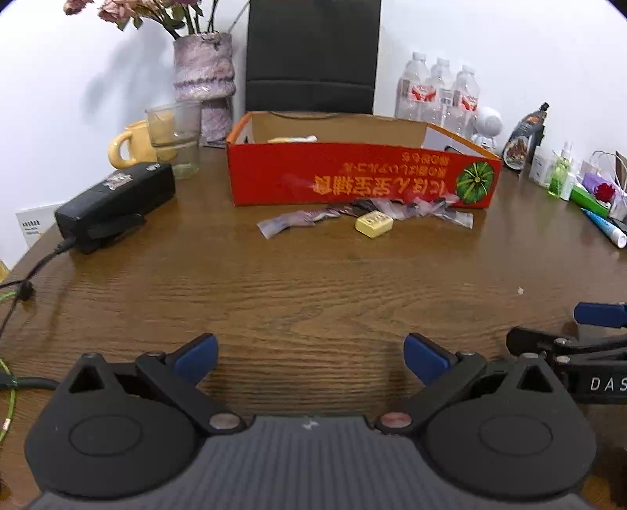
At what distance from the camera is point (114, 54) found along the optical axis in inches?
18.49

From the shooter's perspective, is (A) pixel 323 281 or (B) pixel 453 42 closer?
(A) pixel 323 281

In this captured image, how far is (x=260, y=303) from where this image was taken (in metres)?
0.193

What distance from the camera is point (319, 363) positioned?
6.19 inches

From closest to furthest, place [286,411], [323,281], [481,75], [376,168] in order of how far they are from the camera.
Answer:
[286,411], [323,281], [376,168], [481,75]

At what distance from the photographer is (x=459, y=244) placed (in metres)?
0.262

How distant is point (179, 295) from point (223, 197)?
0.163 metres

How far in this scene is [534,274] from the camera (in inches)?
9.03

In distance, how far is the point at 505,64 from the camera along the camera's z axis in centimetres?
50.7

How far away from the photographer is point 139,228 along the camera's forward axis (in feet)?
0.877

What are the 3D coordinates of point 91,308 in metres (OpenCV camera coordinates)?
(-0.168, 0.033, 0.176)

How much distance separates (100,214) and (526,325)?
0.383 meters

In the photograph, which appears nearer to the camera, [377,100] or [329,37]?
[329,37]

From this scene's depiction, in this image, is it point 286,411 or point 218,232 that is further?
point 218,232

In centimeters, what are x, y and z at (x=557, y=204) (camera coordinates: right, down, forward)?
(47.6, -11.5, 40.9)

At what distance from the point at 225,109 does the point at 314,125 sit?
220 millimetres

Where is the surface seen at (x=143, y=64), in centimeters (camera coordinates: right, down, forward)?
(-41.3, -49.1, 50.4)

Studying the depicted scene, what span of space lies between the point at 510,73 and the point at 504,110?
113 mm

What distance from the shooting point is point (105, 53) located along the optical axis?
46.0 centimetres

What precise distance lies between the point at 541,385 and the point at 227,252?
0.750ft

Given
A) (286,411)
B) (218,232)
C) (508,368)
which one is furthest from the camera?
(218,232)

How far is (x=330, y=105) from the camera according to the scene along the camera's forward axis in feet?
1.693

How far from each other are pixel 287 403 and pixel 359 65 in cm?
56.8
